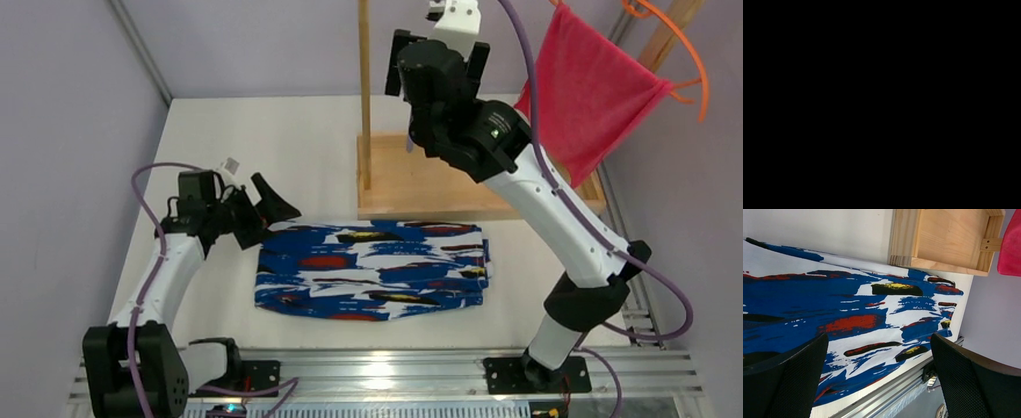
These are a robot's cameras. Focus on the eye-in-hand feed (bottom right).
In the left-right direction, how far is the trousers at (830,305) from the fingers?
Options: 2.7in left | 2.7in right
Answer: 2.7in left
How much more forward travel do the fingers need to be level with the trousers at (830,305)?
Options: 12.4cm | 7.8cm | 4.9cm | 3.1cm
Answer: 7.8cm
